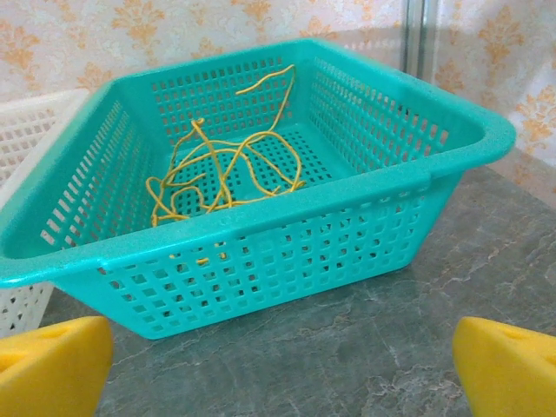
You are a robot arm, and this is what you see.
Can you tell me the distance from the gripper's fingers to the white basket at (x=33, y=122)?
42.3 centimetres
which way to nudge the arm for the teal basket at (x=387, y=143), left or right
Right
How far ahead of your fingertips is the teal basket at (x=387, y=143), counting only the way the gripper faces?
19.2 centimetres
